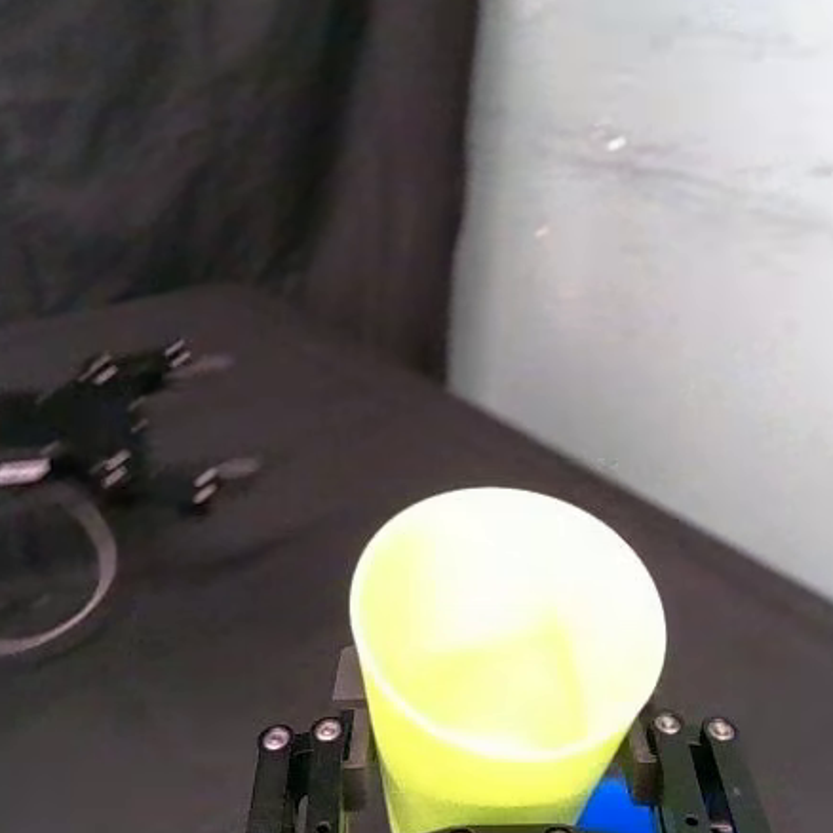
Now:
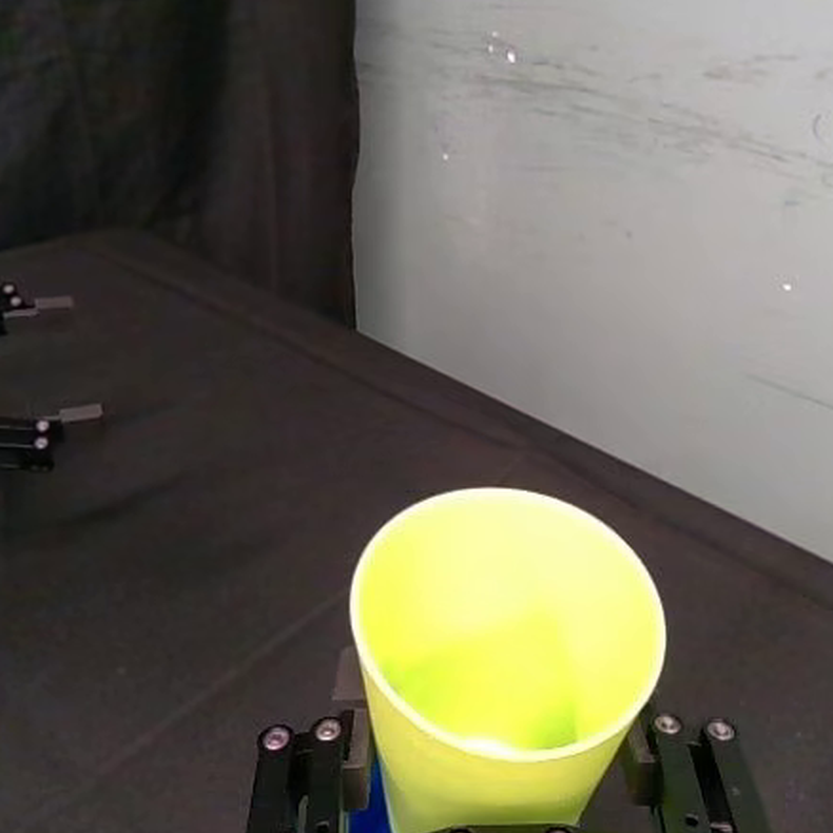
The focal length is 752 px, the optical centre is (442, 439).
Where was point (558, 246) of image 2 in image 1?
[651, 322]
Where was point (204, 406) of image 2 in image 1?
[322, 460]
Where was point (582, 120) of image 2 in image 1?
[684, 206]
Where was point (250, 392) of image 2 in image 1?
[364, 450]
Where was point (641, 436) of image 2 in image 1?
[726, 512]
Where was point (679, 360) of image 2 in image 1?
[770, 440]
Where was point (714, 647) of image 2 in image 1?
[831, 734]
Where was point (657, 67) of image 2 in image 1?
[763, 161]
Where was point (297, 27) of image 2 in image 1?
[415, 108]
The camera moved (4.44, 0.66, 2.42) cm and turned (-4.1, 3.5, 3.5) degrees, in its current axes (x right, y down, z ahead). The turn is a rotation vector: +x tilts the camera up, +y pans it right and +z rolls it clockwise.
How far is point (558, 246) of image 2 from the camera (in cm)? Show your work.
In image 1: (651, 322)
Lens distortion: small
With the camera's turn undone = (651, 322) rotated by (4.1, -3.5, -3.5) degrees = (596, 257)
Disparity in x = 596 − 558 = 38 px
Pixels from centre = 596 − 442 = 154 px
Depth = (focal length × move right − pixels from centre × move ahead) / disparity = (752 × 4.44 − 154 × 2.42) / 38 = (3338.88 − 372.68) / 38 = 2966.2 / 38 = 78.1 cm
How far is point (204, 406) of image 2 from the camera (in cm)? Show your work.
In image 1: (322, 460)
Lens distortion: small
With the camera's turn undone = (322, 460) rotated by (4.1, -3.5, -3.5) degrees = (274, 415)
Disparity in x = 274 − 204 = 70 px
Pixels from centre = 274 − 442 = -168 px
Depth = (focal length × move right − pixels from centre × move ahead) / disparity = (752 × 4.44 − (-168) × 2.42) / 70 = (3338.88 − (-406.56)) / 70 = 3745.44 / 70 = 53.5 cm
